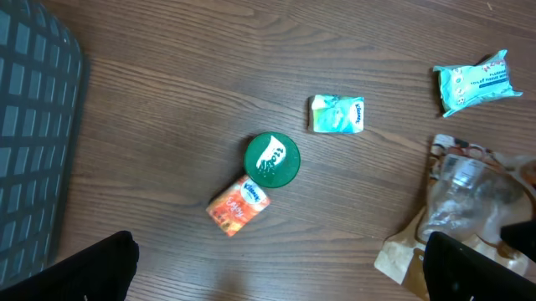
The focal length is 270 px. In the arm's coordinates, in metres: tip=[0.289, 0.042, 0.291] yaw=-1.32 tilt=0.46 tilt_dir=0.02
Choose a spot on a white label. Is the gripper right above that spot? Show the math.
White label: at (252, 192)
Spot straight below the gripper: (244, 175)
Gap right in the picture ≈ 0.011 m
Gap up in the picture ≈ -0.023 m
Picture right, in the arm's axes = (cos(yaw), sin(yaw)) = (cos(-1.32), sin(-1.32)) = (0.248, -0.969)
Picture up, in the arm's axes = (-sin(yaw), cos(yaw)) = (0.969, 0.248)
Move = gap right * picture right + gap up * picture up = 0.011 * (0.248, -0.969) + (-0.023) * (0.969, 0.248) = (-0.020, -0.016) m
Goal = tip + move = (0.289, 0.042) + (-0.020, -0.016) = (0.269, 0.026) m
Distance to move = sqrt((-0.020)^2 + (-0.016)^2) = 0.026 m
Lined up (within 0.02 m)? 0.026 >= 0.02, so no
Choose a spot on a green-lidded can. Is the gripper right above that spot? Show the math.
Green-lidded can: at (272, 160)
Spot straight below the gripper: (244, 175)
Gap right in the picture ≈ 0.029 m
Gap up in the picture ≈ 0.022 m
Picture right, in the arm's axes = (cos(yaw), sin(yaw)) = (cos(-1.32), sin(-1.32)) = (0.248, -0.969)
Picture up, in the arm's axes = (-sin(yaw), cos(yaw)) = (0.969, 0.248)
Move = gap right * picture right + gap up * picture up = 0.029 * (0.248, -0.969) + 0.022 * (0.969, 0.248) = (0.029, -0.023) m
Goal = tip + move = (0.289, 0.042) + (0.029, -0.023) = (0.318, 0.019) m
Distance to move = sqrt(0.029^2 + (-0.023)^2) = 0.037 m
Lined up (within 0.02 m)? 0.037 >= 0.02, so no
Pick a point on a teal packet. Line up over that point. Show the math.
Teal packet: at (473, 84)
Spot straight below the gripper: (244, 175)
Gap right in the picture ≈ 0.328 m
Gap up in the picture ≈ 0.133 m
Picture right, in the arm's axes = (cos(yaw), sin(yaw)) = (cos(-1.32), sin(-1.32)) = (0.248, -0.969)
Picture up, in the arm's axes = (-sin(yaw), cos(yaw)) = (0.969, 0.248)
Move = gap right * picture right + gap up * picture up = 0.328 * (0.248, -0.969) + 0.133 * (0.969, 0.248) = (0.210, -0.285) m
Goal = tip + move = (0.289, 0.042) + (0.210, -0.285) = (0.499, -0.243) m
Distance to move = sqrt(0.210^2 + (-0.285)^2) = 0.354 m
Lined up already (within 0.02 m)? 0.354 >= 0.02, so no
